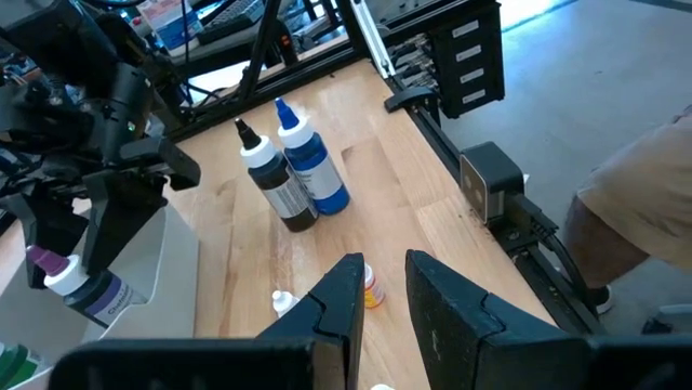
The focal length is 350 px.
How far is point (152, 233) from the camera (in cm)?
37.9
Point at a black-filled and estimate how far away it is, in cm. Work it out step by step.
Pixel: (277, 185)
Edge pixels: (235, 122), (309, 227)
Size in pixels = √((309 - 235)² + (227 - 122)²) = 128 px
Real size ≈ 11.7 cm
Depth = focal length · real size / size in pixels = 350 · 11.7 / 128 = 32.0 cm
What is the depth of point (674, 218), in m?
0.53
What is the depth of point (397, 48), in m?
0.62
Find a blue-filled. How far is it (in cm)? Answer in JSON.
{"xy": [314, 168], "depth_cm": 30.9}
